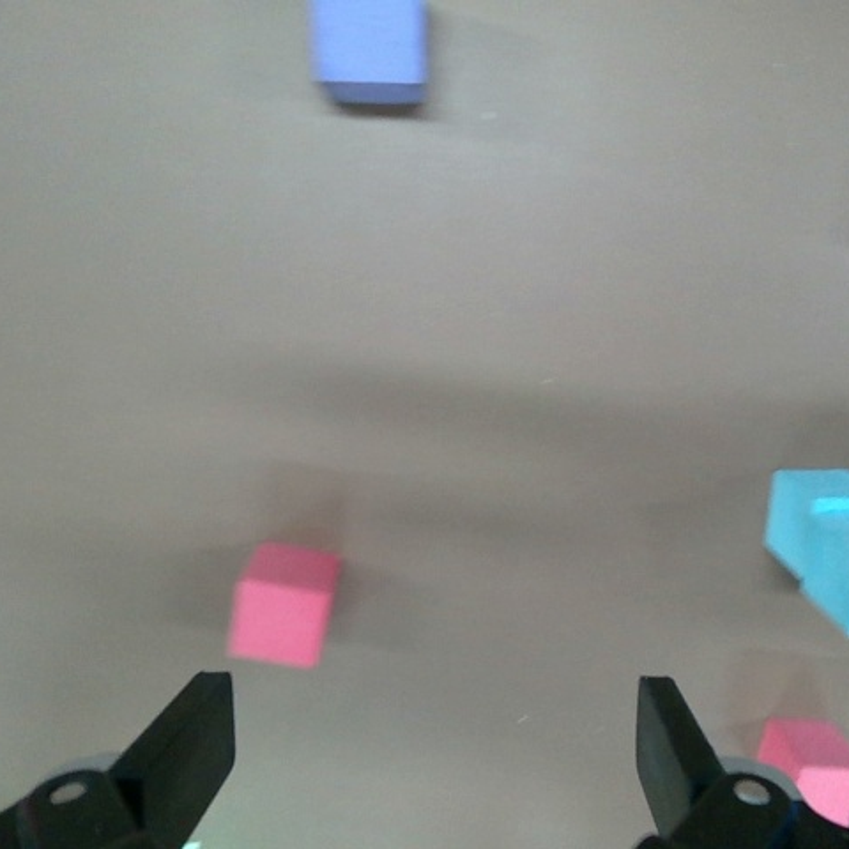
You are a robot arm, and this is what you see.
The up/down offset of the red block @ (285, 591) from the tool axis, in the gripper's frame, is 2.8 inches down.
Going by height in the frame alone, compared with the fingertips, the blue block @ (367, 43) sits higher.
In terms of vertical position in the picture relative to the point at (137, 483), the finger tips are further down.
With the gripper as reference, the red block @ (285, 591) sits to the left.
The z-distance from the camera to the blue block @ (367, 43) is 14.5 inches.
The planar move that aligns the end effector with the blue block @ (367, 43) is 2.1 inches to the left and 10.0 inches up.
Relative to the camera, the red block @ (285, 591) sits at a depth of 18.2 inches.
